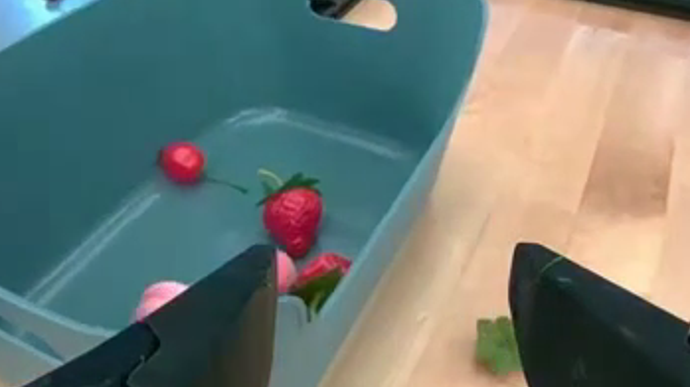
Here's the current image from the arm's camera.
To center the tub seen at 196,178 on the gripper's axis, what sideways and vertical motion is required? 0.099 m to the left / 0.088 m down
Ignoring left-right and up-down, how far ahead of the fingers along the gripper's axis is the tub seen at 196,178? 0.273 m
